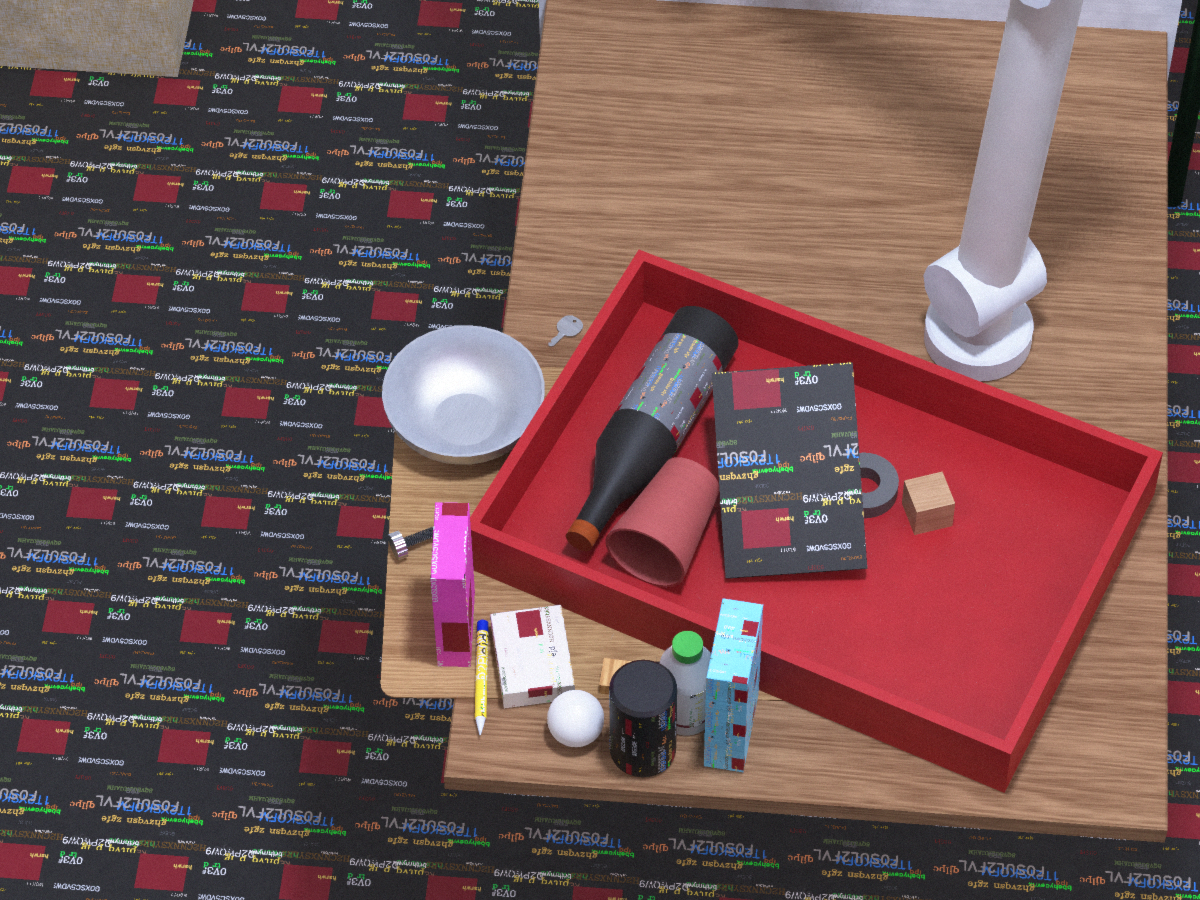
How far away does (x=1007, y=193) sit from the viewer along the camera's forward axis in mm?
3642

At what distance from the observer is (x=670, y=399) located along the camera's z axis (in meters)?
3.78

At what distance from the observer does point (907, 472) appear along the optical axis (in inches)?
150.00

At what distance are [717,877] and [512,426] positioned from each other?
2.544 feet

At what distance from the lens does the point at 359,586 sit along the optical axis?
15.074 ft

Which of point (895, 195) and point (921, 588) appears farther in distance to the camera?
point (895, 195)

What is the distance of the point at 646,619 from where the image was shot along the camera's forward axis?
365.8 cm

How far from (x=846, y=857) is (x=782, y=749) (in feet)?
2.54

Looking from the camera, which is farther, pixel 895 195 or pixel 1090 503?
pixel 895 195

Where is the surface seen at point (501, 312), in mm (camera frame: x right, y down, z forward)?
(-131, -183, 4844)

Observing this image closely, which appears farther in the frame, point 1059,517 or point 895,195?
point 895,195

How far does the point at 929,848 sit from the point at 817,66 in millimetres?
955

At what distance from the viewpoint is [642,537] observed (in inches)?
147.51

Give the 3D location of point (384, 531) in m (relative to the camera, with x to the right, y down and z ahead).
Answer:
(-0.275, 0.104, 4.643)

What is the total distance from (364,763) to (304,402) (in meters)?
0.56

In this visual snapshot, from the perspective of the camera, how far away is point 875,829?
438.7 centimetres

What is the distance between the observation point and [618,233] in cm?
400.4
